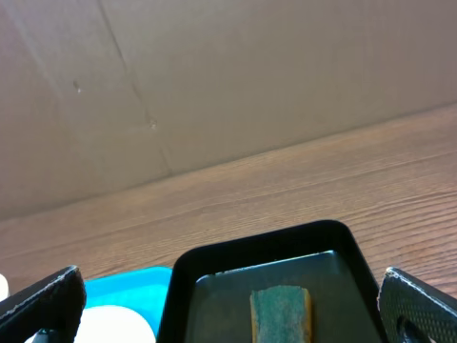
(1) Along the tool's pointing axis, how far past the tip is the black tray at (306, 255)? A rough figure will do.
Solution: 20cm
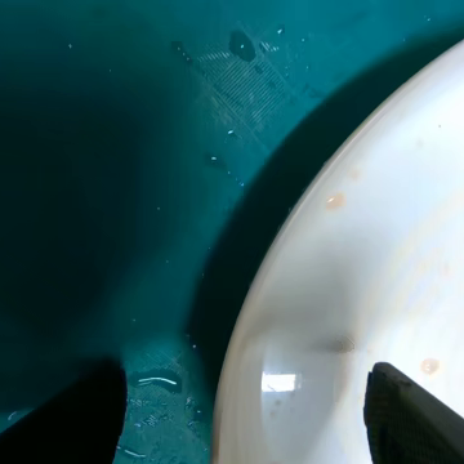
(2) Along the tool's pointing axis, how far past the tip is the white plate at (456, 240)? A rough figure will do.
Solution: 2cm
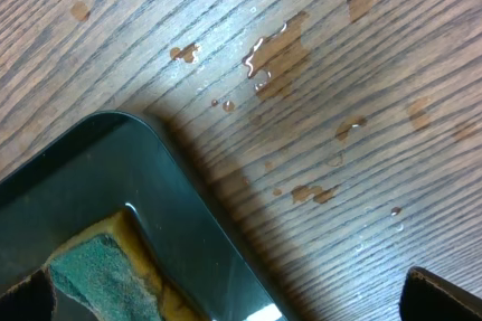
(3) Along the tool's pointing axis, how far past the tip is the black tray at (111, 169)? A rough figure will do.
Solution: 12cm
